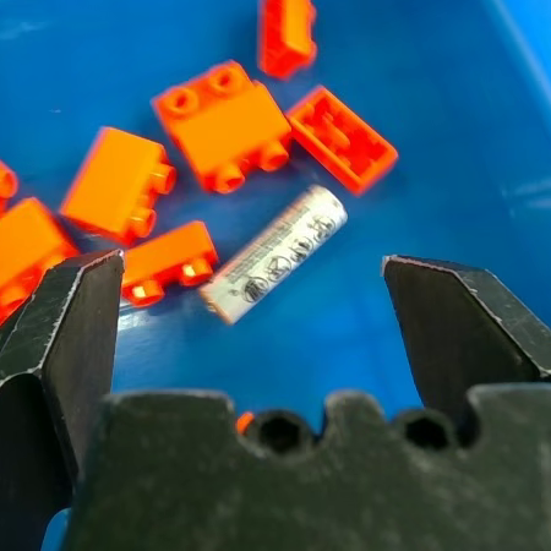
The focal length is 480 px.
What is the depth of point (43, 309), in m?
0.07
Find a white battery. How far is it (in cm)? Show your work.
Position in the image: (316, 214)
Endpoints: (212, 310), (336, 197)
Size in pixels = √((336 − 212)² + (310 − 197)²) = 168 px
Real size ≈ 5.1 cm
Distance = focal length × real size / size in pixels = 480 × 5.1 / 168 = 14.6 cm
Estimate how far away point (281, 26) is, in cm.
16.0
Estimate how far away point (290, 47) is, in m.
0.16
